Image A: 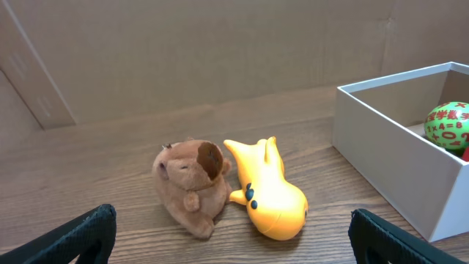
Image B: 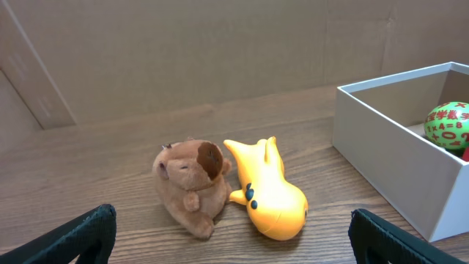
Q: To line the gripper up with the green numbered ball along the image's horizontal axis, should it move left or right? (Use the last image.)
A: right
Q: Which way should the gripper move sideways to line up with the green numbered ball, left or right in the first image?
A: right
